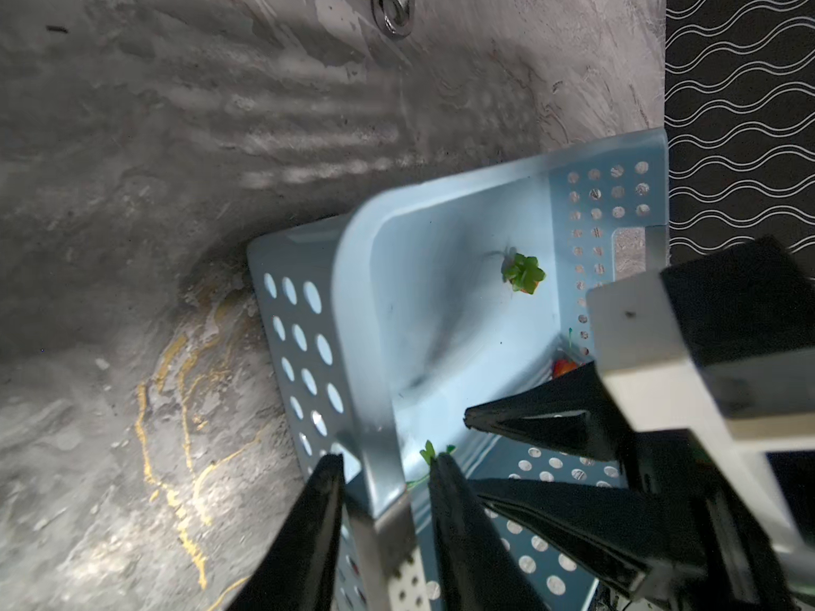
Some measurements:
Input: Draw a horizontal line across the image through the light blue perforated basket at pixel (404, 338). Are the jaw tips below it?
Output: Yep.
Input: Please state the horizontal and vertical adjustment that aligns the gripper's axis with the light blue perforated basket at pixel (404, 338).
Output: The sideways and vertical offset from the gripper's axis to the light blue perforated basket at pixel (404, 338) is 1 centimetre to the right and 3 centimetres down.
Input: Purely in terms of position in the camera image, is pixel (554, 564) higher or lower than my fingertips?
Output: In the camera image, pixel (554, 564) appears lower than the fingertips.
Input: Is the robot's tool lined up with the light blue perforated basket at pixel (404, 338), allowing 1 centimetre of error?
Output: Nope.
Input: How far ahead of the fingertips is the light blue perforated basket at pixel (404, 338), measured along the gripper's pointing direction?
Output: To be level with the light blue perforated basket at pixel (404, 338), the gripper must still advance 10 centimetres.
